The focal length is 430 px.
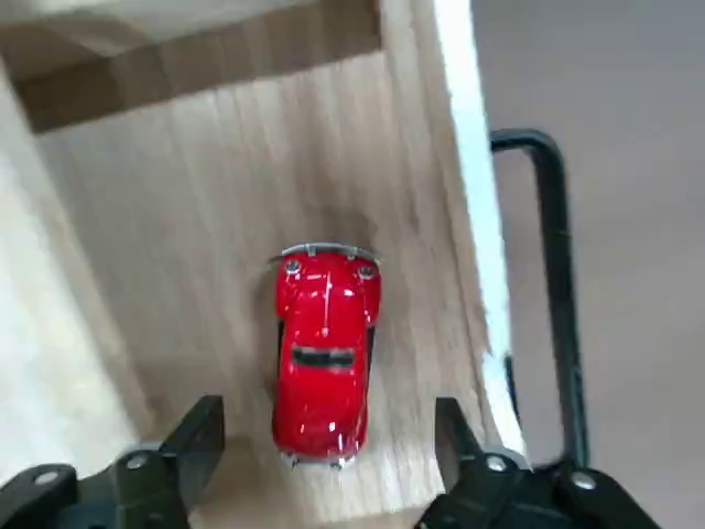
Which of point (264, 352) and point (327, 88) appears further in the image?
point (264, 352)

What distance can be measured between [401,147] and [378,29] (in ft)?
0.157

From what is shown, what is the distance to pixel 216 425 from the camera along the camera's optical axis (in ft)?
0.456

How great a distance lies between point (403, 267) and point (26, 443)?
0.162 metres

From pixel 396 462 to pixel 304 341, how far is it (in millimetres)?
117

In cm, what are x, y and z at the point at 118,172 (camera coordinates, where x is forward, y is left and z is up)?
(18.2, 10.1, 4.2)

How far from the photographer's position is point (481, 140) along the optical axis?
0.129m

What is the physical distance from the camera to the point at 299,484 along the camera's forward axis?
237mm

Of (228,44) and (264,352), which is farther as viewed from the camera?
(264,352)

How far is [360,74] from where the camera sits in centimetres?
17.8

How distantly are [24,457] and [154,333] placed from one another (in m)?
0.068

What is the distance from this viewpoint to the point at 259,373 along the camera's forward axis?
212mm

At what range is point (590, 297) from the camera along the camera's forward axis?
0.330 meters

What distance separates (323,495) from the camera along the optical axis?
0.789 ft

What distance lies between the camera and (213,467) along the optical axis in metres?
0.136

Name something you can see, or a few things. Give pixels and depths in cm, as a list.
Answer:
- red toy car (325, 364): 16.1 cm
- drawer (208, 252): 19.3 cm

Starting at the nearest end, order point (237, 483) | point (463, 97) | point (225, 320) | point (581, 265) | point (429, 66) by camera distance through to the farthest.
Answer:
point (463, 97) < point (429, 66) < point (225, 320) < point (237, 483) < point (581, 265)

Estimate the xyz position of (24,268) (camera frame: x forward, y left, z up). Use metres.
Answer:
(0.131, 0.102, 0.001)
